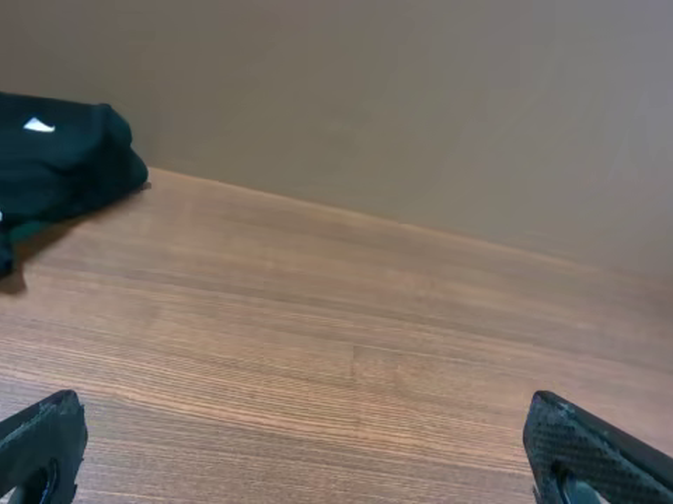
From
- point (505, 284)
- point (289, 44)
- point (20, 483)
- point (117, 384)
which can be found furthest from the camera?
point (505, 284)

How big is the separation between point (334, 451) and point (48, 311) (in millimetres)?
233

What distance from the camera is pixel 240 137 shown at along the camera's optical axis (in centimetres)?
57.8

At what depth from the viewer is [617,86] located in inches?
21.94

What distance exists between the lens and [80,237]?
0.417 metres

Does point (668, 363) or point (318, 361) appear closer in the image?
point (318, 361)

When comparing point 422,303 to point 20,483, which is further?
point 422,303

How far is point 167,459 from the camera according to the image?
256 mm

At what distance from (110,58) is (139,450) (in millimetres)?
462

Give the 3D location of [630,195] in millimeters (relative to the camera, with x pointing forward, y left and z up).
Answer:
(635, -397, 77)

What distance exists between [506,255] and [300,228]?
29.6 cm

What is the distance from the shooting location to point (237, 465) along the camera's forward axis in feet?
0.871

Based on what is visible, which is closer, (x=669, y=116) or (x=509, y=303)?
(x=509, y=303)

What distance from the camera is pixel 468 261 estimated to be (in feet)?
1.963

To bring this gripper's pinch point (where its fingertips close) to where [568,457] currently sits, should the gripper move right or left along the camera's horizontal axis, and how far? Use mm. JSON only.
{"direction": "right", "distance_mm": 48}

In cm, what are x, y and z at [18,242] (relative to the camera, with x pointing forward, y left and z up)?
(38.3, 28.0, 0.8)

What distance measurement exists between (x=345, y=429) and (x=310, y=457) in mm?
36

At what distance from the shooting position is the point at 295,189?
0.619 meters

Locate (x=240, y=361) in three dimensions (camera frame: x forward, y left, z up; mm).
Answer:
(338, 72, -83)

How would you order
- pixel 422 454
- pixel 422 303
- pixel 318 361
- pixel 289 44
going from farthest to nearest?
pixel 289 44, pixel 422 303, pixel 318 361, pixel 422 454

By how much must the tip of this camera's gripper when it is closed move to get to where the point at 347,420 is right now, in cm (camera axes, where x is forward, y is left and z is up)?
(22.3, -1.4, -8.4)

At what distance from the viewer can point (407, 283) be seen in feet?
1.662

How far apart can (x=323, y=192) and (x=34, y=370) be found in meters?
0.416

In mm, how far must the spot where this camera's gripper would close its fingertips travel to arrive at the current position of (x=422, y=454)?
249

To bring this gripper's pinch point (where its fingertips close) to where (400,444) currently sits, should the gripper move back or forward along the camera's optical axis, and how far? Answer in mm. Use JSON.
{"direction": "forward", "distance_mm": 218}

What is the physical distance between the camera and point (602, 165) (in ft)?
2.006

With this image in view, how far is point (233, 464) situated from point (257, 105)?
1.393 ft
